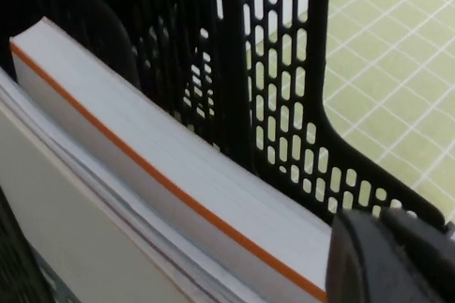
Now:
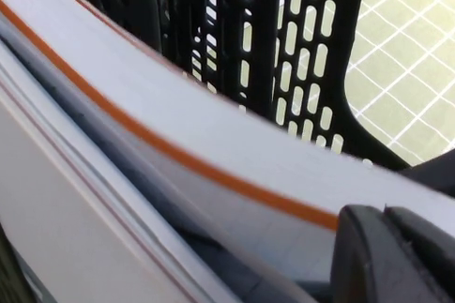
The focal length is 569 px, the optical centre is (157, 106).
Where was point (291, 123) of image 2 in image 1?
[281, 138]
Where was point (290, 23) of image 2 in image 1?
[270, 50]
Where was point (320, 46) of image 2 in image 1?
[298, 69]
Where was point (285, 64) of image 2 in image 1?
[270, 86]
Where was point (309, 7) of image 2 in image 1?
[284, 36]
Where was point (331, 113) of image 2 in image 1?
[315, 129]
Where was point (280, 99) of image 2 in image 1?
[270, 118]
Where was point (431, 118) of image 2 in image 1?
[423, 128]
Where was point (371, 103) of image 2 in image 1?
[365, 117]
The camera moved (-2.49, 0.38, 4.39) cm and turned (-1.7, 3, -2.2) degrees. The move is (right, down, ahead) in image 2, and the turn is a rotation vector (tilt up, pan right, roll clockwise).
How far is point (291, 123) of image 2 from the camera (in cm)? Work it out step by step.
In image 1: (281, 138)
Lens distortion: small
Corrected for the turn = (281, 138) rotated by (1.7, -3, 2.2) degrees = (249, 125)
Parallax in x = 249 − 291 = -42 px
Pixels from centre = 249 − 157 = 92 px
Depth = (focal length × move right − pixels from centre × move ahead) / parallax = (569 × (-2.49) − 92 × 4.39) / (-42) = (-1416.81 − 403.88) / (-42) = -1820.69 / (-42) = 43.3 cm
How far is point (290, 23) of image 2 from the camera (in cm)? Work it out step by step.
In image 1: (270, 50)
Lens distortion: small
Corrected for the turn = (270, 50) rotated by (1.7, -3, 2.2) degrees = (242, 37)
Parallax in x = 242 − 290 = -48 px
Pixels from centre = 242 − 157 = 85 px
Depth = (focal length × move right − pixels from centre × move ahead) / parallax = (569 × (-2.49) − 85 × 4.39) / (-48) = (-1416.81 − 373.15) / (-48) = -1789.96 / (-48) = 37.3 cm
